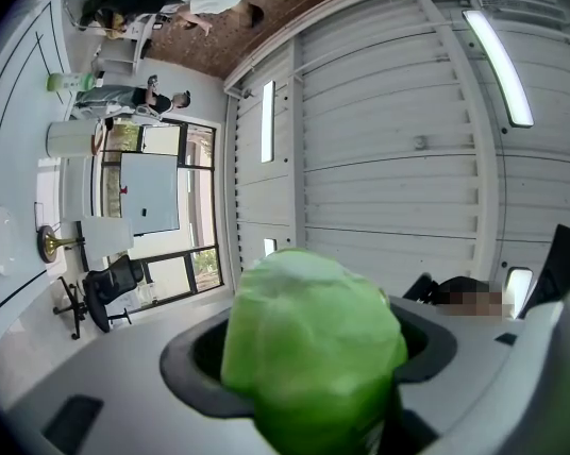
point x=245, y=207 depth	10.2 feet
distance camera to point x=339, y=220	5.7 feet
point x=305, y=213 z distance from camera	6.8 feet
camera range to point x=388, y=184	4.3 feet
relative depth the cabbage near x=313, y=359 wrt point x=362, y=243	-5.0 feet
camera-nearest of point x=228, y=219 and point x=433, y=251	point x=433, y=251
